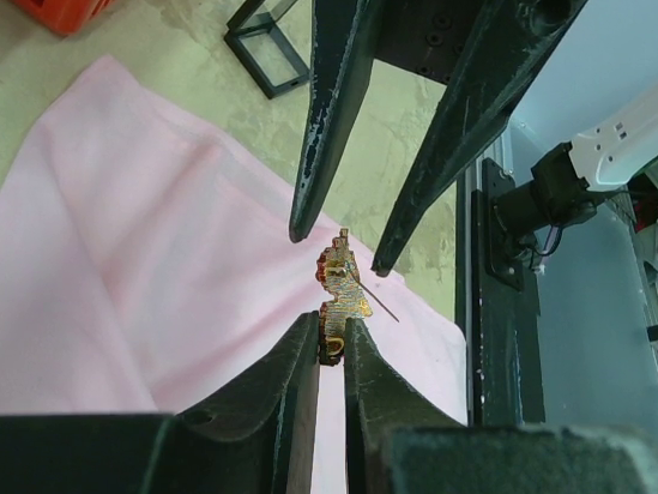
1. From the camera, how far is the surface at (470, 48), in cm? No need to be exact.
Roughly 11 centimetres.
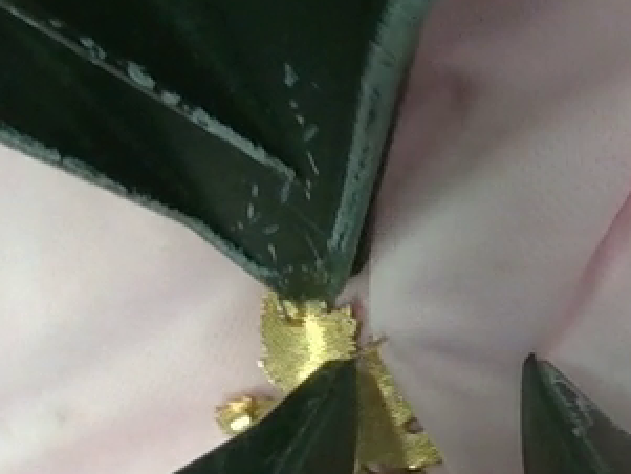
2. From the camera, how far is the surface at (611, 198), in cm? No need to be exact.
Roughly 13 centimetres.
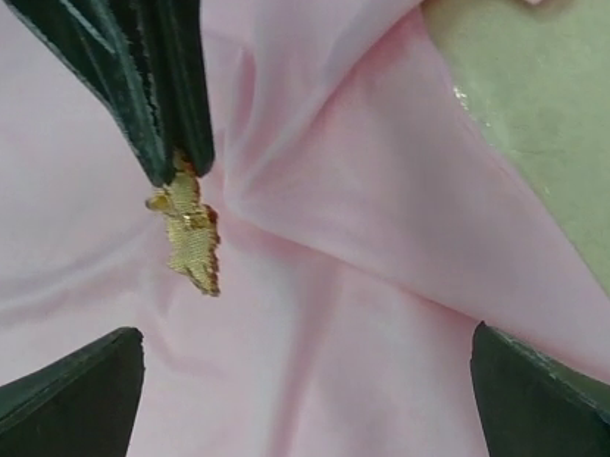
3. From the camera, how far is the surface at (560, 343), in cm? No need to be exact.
Roughly 25 centimetres.
